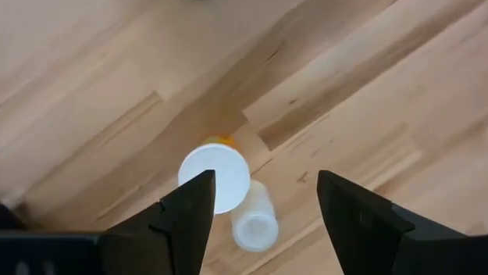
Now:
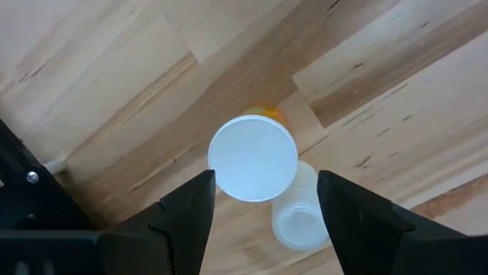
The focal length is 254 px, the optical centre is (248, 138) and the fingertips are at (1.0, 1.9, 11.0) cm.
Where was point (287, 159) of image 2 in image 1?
[242, 178]
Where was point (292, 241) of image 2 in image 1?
[250, 244]
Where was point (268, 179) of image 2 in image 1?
[228, 193]
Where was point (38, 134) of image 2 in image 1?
out of view
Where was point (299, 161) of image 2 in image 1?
[251, 179]
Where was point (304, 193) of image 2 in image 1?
[257, 204]
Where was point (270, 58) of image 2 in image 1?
[224, 97]
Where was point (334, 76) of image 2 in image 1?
[276, 109]
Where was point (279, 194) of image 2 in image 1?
[236, 206]
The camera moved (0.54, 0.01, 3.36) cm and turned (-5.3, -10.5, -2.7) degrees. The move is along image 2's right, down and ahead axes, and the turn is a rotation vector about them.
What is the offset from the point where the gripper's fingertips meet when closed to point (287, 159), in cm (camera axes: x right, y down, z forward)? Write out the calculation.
In image 1: (242, 178)
Lens distortion: small
Without the rotation = (242, 178) rotated by (5.3, 10.5, 2.7) degrees = (287, 155)
Parallax in y = 155 − 159 = -4 px, too small to triangulate
Depth ≈ 11.6 cm
Right of the camera = (x − centre x) × depth ÷ focal length = (287 − 248) × 11.6 ÷ 254 = 1.8 cm
Down from the camera = (y − centre y) × depth ÷ focal length = (159 − 138) × 11.6 ÷ 254 = 1.0 cm
Offset = (right, down, depth) − fingertips = (1.8, 1.0, 11.6) − (1.0, 1.9, 11.0) = (0.8, -0.9, 0.6) cm
If I closed now, would that point be between the fingertips? maybe
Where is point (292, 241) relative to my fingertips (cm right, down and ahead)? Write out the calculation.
In image 1: (250, 244)
Lens distortion: small
Without the rotation = (250, 244) rotated by (5.3, 10.5, 2.7) degrees = (292, 220)
Parallax in y = 220 − 241 = -21 px
Pixels from centre = 220 − 138 = 82 px
Depth = (focal length × move down − pixels from centre × move ahead) ÷ parallax = (254 × 0.01 − 82 × 3.36) ÷ (-21) = (2.54 − 275.52) ÷ (-21) = -272.98 ÷ (-21) = 13.0 cm
Right of the camera = (x − centre x) × depth ÷ focal length = (292 − 248) × 13.0 ÷ 254 = 2.3 cm
Down from the camera = (y − centre y) × depth ÷ focal length = (241 − 138) × 13.0 ÷ 254 = 5.3 cm
Offset = (right, down, depth) − fingertips = (2.3, 5.3, 13.0) − (1.0, 1.9, 11.0) = (1.3, 3.4, 2.0) cm
If I closed now, would that point be between the fingertips? no
